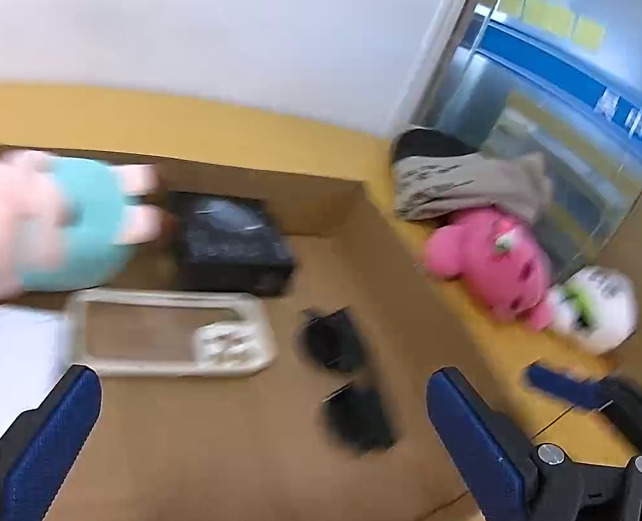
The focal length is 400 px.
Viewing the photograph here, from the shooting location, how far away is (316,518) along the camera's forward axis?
223mm

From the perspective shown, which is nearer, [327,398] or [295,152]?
[327,398]

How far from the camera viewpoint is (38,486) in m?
0.058

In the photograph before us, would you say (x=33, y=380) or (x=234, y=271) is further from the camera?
(x=234, y=271)

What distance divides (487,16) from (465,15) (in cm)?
6.9

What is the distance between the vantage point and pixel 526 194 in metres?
0.579

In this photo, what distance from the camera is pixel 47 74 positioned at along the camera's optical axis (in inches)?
22.21

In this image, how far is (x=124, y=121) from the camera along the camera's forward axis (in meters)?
0.552

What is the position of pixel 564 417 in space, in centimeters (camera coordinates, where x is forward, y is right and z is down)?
(42.2, 33.1, 20.5)

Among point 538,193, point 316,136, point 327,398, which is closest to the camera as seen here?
point 327,398

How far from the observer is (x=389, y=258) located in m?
0.402

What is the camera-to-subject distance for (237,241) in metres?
0.338

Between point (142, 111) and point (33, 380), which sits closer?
point (33, 380)

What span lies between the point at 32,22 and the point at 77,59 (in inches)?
4.96

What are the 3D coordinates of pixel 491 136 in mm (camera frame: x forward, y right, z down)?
(917, 448, -314)

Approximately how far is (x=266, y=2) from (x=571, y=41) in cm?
69.3

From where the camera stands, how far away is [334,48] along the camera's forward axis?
808 millimetres

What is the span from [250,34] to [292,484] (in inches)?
31.05

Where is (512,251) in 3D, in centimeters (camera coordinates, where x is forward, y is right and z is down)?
(48.2, 25.7, -1.1)

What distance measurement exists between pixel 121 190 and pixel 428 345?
29.4 cm

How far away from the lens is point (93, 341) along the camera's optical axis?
0.817ft

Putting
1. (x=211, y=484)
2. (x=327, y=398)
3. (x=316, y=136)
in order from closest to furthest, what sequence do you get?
(x=211, y=484) → (x=327, y=398) → (x=316, y=136)

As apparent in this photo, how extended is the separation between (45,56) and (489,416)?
836mm
